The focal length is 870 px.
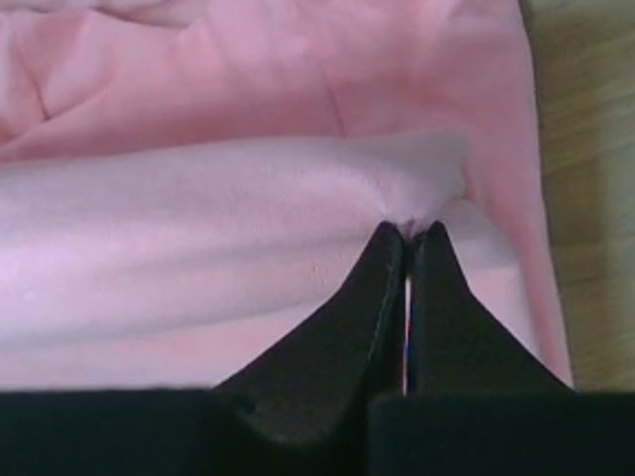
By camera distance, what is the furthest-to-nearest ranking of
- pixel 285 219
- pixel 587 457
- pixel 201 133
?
pixel 201 133, pixel 285 219, pixel 587 457

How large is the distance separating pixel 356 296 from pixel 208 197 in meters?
0.060

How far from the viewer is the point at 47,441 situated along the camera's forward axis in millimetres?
37

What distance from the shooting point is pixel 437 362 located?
0.289 ft

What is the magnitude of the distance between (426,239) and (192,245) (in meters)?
0.048

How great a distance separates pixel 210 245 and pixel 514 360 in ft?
0.279

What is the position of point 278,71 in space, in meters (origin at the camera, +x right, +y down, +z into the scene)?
(-0.011, -0.049, 0.254)

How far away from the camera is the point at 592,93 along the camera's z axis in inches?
9.20

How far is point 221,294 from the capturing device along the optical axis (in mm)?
166

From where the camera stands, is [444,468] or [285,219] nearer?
[444,468]

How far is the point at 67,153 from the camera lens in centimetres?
29.0

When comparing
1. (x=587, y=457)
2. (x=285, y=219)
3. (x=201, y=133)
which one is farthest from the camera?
(x=201, y=133)

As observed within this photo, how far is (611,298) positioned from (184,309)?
0.144m

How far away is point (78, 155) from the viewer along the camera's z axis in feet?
0.946

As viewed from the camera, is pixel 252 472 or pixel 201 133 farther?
pixel 201 133

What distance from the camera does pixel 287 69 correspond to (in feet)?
0.828

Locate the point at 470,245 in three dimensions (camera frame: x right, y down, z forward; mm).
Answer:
(32, 2, 178)

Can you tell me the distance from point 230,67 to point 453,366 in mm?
189

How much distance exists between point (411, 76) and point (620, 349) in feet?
0.355

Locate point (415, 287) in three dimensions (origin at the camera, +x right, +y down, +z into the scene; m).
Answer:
(0.013, 0.006, 0.113)

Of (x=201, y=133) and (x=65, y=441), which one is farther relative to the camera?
(x=201, y=133)

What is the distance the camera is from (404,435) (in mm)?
35

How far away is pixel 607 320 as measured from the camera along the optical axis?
261 millimetres
